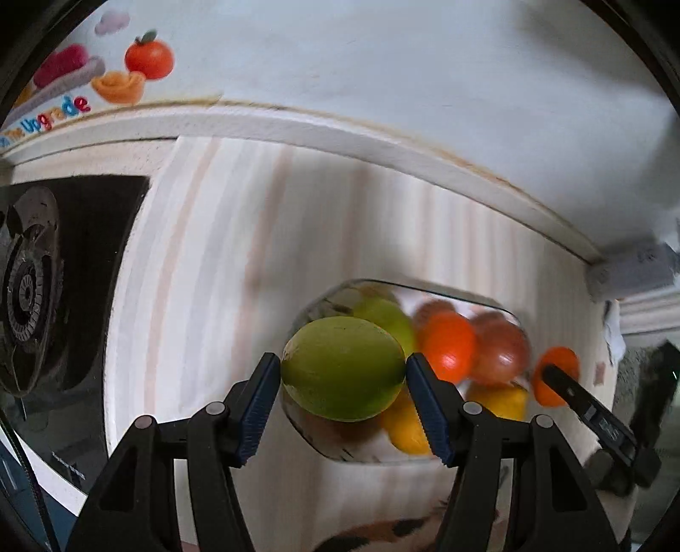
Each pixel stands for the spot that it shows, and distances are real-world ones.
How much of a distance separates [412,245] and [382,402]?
0.618ft

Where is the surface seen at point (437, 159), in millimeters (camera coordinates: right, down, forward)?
(101, -138, 240)

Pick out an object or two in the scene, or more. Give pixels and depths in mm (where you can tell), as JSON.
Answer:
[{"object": "green apple", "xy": [342, 368], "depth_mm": 103}, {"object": "fruit plate", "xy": [322, 304], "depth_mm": 203}, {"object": "black stove", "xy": [51, 289]}]

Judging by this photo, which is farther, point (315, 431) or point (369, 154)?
point (369, 154)

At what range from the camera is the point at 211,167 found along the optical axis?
0.23 metres

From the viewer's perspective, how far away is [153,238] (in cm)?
20.1

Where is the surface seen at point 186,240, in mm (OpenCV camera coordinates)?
(-145, -44, 209)

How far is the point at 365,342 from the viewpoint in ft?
0.36

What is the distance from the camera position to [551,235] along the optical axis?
12.49 inches

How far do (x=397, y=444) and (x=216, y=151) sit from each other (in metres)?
0.33

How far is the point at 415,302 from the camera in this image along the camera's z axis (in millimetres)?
227

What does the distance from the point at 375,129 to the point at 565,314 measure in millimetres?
401

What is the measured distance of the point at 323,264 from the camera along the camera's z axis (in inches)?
9.26

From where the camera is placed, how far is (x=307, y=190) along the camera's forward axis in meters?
0.24

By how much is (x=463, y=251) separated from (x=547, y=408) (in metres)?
0.29

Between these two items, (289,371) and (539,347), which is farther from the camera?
(539,347)

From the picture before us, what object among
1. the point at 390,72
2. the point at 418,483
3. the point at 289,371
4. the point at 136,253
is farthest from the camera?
the point at 418,483

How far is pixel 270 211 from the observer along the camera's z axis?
0.23m
